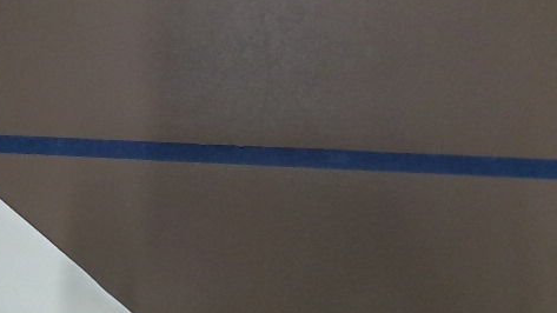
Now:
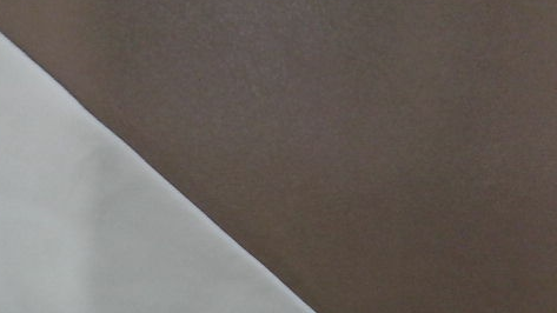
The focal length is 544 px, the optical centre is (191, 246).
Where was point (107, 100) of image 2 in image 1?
[145, 229]
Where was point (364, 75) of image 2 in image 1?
[314, 208]
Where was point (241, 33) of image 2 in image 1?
[232, 182]
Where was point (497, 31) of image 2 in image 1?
[401, 175]
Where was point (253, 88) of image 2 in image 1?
[241, 218]
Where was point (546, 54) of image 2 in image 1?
[435, 189]
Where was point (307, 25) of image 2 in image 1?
[275, 175]
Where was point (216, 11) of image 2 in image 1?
[214, 168]
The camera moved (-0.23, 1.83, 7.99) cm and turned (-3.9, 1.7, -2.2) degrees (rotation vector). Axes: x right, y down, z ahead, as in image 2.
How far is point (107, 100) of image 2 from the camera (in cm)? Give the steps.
Same point in image 1: (145, 229)
Lens distortion: small
With the camera's turn undone = (145, 229) rotated by (3.9, -1.7, 2.2) degrees = (130, 190)
Parallax in y = 190 - 100 = 90 px
Pixels from centre = 190 - 246 = -56 px
Depth = (focal length × move down - pixels from centre × move ahead) / parallax = (544 × 1.83 - (-56) × 7.99) / 90 = (995.52 - (-447.44)) / 90 = 1442.96 / 90 = 16.0 cm
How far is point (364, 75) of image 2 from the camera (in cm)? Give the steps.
Same point in image 1: (314, 208)
Lens distortion: small
With the camera's turn undone = (314, 208) rotated by (3.9, -1.7, 2.2) degrees = (300, 175)
Parallax in y = 175 - 75 = 100 px
Pixels from centre = 175 - 246 = -71 px
Depth = (focal length × move down - pixels from centre × move ahead) / parallax = (544 × 1.83 - (-71) × 7.99) / 100 = (995.52 - (-567.29)) / 100 = 1562.81 / 100 = 15.6 cm
